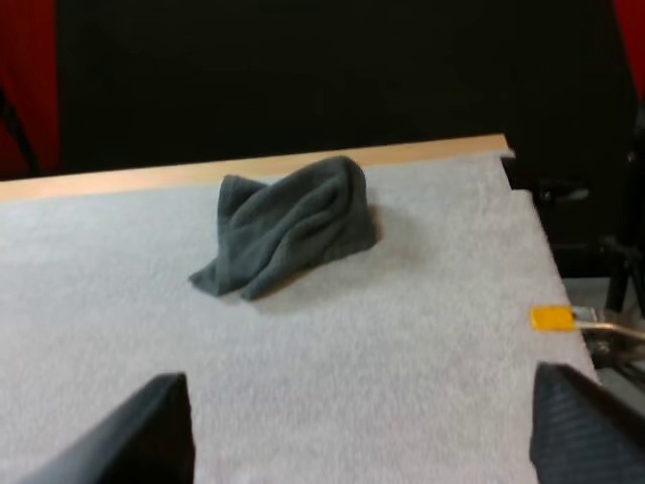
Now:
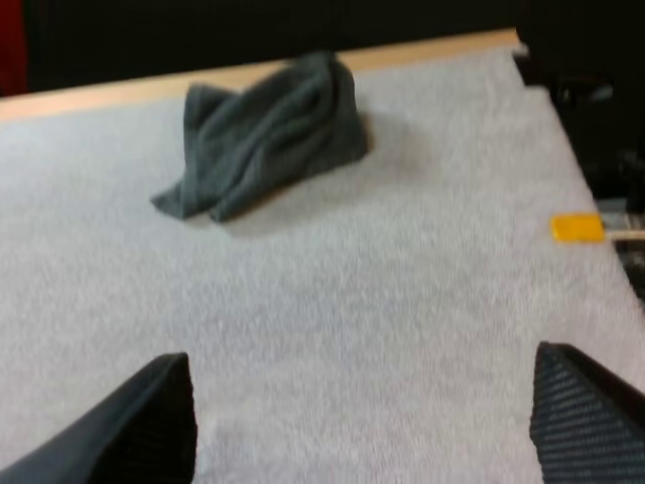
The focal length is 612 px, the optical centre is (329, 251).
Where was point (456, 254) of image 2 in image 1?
[450, 337]
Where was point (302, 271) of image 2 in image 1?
[320, 347]
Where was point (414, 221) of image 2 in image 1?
[416, 306]
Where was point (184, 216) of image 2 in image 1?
[219, 293]
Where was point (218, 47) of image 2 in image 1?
[238, 126]
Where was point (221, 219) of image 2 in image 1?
[251, 297]
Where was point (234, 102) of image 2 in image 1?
[263, 195]
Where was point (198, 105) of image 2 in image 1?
[231, 195]
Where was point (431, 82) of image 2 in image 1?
[431, 180]
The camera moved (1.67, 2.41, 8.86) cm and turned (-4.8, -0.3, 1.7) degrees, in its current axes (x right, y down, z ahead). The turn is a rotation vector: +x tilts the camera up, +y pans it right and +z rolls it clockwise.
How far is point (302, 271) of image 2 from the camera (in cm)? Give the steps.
Match in image 1: (320, 347)
Lens distortion: small
Without the rotation = (320, 347) rotated by (4.8, 0.3, -1.7) degrees = (325, 295)
Disparity in y = 295 − 271 = 24 px
Pixels from centre = 295 − 251 = 44 px
Depth = (focal length × move down − pixels from centre × move ahead) ÷ disparity = (612 × 2.41 − 44 × 8.86) ÷ 24 = (1474.92 − 389.84) ÷ 24 = 1085.08 ÷ 24 = 45.2 cm
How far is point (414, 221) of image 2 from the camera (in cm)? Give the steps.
Match in image 1: (416, 306)
Lens distortion: small
Without the rotation = (416, 306) rotated by (4.8, 0.3, -1.7) degrees = (420, 252)
Disparity in y = 252 − 221 = 31 px
Pixels from centre = 252 − 251 = 1 px
Depth = (focal length × move down − pixels from centre × move ahead) ÷ disparity = (612 × 2.41 − 1 × 8.86) ÷ 31 = (1474.92 − 8.86) ÷ 31 = 1466.06 ÷ 31 = 47.3 cm
